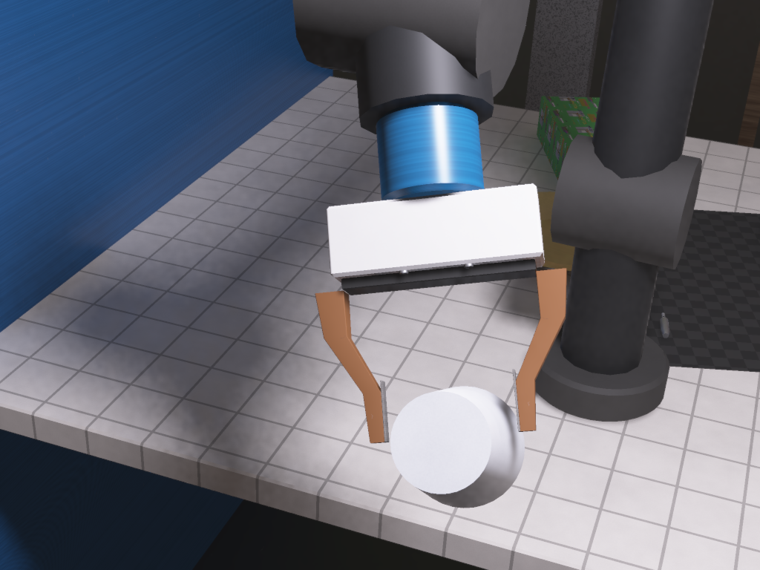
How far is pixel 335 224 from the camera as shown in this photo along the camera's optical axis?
1.940 ft

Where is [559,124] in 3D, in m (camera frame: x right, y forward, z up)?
(0.235, 1.469, 0.210)

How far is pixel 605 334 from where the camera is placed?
0.981 meters

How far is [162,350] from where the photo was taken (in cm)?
106.5

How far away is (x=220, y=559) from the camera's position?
65.97 inches

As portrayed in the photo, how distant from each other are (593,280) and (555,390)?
0.108 meters

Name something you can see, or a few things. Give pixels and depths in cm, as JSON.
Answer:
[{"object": "cup", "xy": [459, 446], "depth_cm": 52.4}]

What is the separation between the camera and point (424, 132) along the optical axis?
0.580m

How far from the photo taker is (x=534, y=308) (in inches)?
45.93

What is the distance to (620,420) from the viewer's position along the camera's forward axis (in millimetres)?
995

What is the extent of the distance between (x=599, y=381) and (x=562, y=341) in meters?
0.056

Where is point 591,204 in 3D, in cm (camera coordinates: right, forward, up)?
(17.4, 92.1, 6.6)

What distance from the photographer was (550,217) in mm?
1344

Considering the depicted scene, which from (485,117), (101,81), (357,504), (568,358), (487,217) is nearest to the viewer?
(487,217)

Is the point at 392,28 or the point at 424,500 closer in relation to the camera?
the point at 392,28

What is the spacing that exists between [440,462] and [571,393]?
487 millimetres

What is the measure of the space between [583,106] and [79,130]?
0.708 m

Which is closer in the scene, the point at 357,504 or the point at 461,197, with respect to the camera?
the point at 461,197
